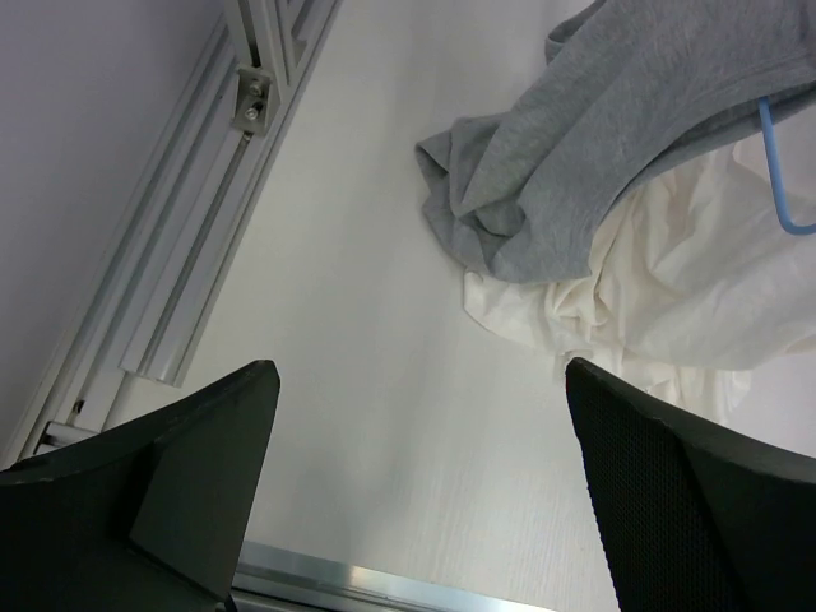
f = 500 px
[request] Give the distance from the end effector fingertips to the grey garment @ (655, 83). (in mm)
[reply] 249 mm
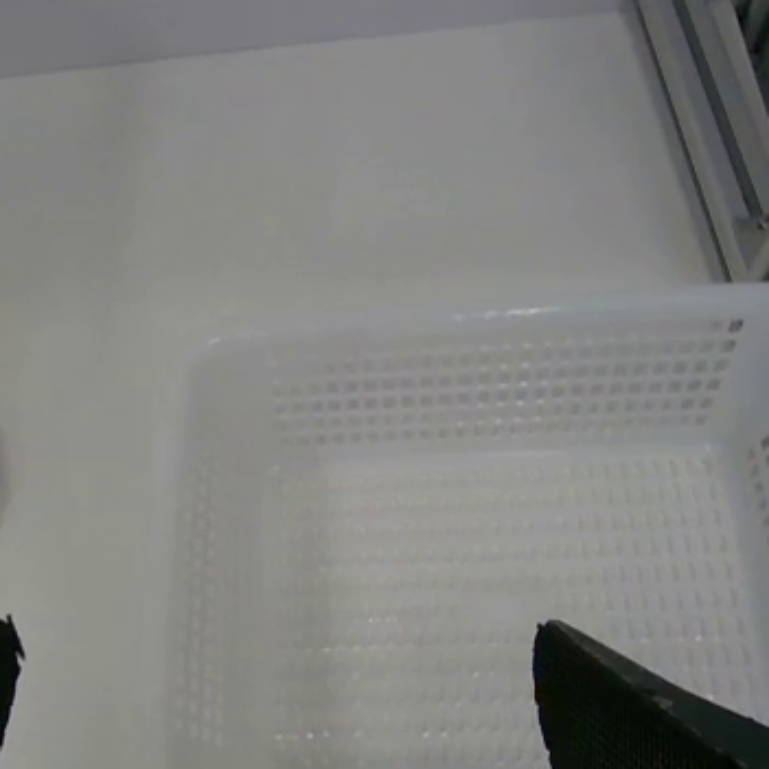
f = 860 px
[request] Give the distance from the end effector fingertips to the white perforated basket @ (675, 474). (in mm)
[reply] 421 mm
